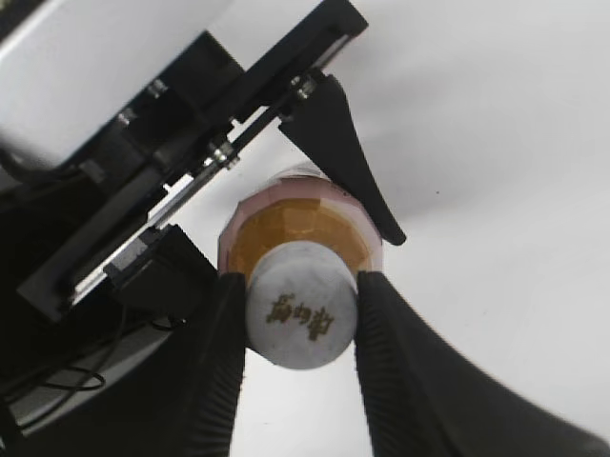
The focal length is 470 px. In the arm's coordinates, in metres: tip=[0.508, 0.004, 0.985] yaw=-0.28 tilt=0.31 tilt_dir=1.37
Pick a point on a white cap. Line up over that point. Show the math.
White cap: at (302, 305)
Where the gripper would land: (302, 308)
Error right in the image ~ -0.001 m
Error up in the image ~ 0.003 m
Image right, in the arm's axes = (cos(yaw), sin(yaw)) = (cos(-0.28), sin(-0.28)) = (0.961, -0.276)
Image up, in the arm's axes = (-sin(yaw), cos(yaw)) = (0.276, 0.961)
Move = error right * image right + error up * image up = -0.001 * (0.961, -0.276) + 0.003 * (0.276, 0.961) = (0.000, 0.003) m
Target = tip + move = (0.508, 0.004) + (0.000, 0.003) = (0.508, 0.007) m
Distance to move = sqrt(0.000**2 + 0.003**2) = 0.003 m
Already lined up (within 0.02 m)? 0.003 < 0.02, so yes
